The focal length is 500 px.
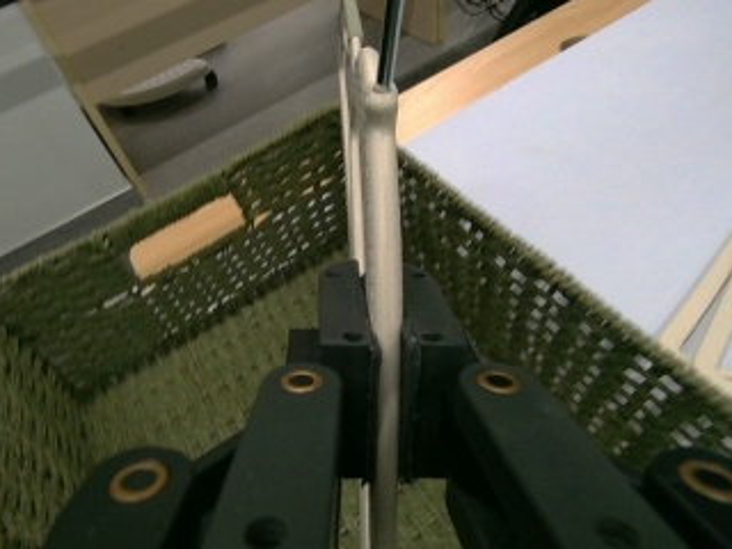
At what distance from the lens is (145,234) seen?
11.65 inches

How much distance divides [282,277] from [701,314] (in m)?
0.283

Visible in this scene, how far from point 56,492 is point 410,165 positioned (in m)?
0.255

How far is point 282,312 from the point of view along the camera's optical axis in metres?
0.368

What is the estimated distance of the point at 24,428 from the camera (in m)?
0.236

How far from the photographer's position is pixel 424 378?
0.082m

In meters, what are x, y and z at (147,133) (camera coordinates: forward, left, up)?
(1.687, 0.773, 0.498)

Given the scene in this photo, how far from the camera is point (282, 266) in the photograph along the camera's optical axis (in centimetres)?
39.1

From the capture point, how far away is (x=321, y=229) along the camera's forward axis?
391 mm

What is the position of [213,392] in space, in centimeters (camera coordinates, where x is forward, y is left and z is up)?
(33.3, 10.5, -8.1)

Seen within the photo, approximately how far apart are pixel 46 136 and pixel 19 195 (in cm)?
18.1

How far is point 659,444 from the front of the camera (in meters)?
0.227

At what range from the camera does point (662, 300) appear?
0.345 meters

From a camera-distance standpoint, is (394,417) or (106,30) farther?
(106,30)

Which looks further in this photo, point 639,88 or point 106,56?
point 106,56

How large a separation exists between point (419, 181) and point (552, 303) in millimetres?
98

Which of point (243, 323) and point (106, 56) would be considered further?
point (106, 56)
